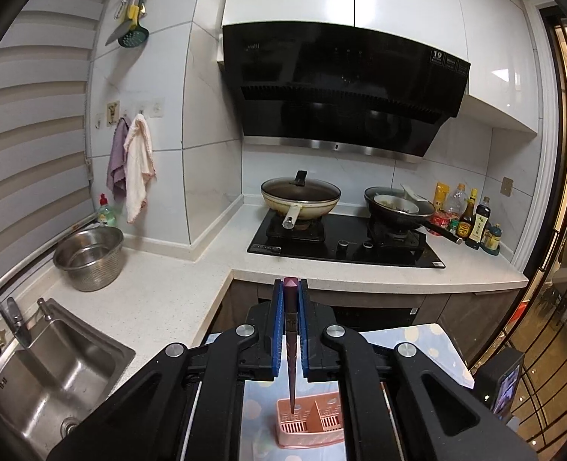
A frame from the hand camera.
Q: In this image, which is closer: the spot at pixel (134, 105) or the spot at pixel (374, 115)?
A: spot at pixel (134, 105)
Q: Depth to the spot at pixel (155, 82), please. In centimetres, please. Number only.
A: 49.3
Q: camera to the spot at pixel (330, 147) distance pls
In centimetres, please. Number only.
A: 101.3
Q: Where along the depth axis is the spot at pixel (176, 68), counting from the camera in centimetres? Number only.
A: 47.3
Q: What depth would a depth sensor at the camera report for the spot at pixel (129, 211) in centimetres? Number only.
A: 57.5
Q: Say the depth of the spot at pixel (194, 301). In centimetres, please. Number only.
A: 54.8
